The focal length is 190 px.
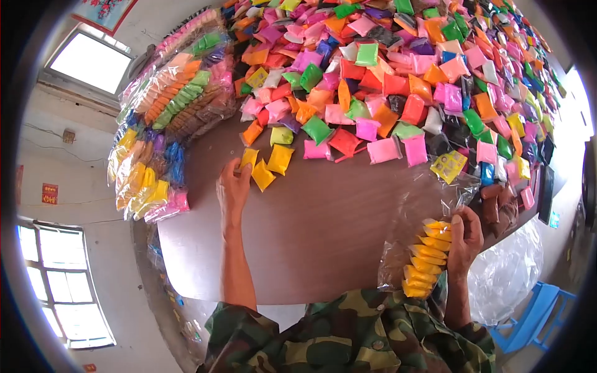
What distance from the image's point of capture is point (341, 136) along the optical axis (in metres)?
0.393

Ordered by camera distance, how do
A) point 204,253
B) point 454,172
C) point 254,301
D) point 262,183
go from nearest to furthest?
1. point 454,172
2. point 254,301
3. point 262,183
4. point 204,253

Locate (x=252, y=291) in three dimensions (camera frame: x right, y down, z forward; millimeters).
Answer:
(-119, 230, 347)

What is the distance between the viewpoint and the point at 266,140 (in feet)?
1.531

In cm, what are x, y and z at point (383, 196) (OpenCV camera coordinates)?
(15.4, 2.6, 36.7)

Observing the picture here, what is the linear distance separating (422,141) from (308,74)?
0.283 m

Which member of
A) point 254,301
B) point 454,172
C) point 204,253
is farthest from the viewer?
point 204,253

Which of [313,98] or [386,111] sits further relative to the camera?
[313,98]

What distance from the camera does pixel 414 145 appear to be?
328 millimetres

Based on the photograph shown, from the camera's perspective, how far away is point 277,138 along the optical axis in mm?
447

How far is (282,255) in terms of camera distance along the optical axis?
0.443m

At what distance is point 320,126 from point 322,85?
100 mm

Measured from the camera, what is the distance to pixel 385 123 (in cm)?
36.0

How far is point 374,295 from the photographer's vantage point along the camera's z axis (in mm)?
310

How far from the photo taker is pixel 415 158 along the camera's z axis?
0.337 metres

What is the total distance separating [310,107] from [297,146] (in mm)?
98

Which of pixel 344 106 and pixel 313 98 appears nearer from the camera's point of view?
pixel 344 106

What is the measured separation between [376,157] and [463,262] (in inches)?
10.77

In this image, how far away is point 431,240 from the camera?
30.0cm

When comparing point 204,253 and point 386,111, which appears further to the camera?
point 204,253

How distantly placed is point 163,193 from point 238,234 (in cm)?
31.7

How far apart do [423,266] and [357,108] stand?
0.340m

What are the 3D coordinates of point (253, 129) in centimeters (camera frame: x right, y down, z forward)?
(-14.2, -14.2, 47.3)
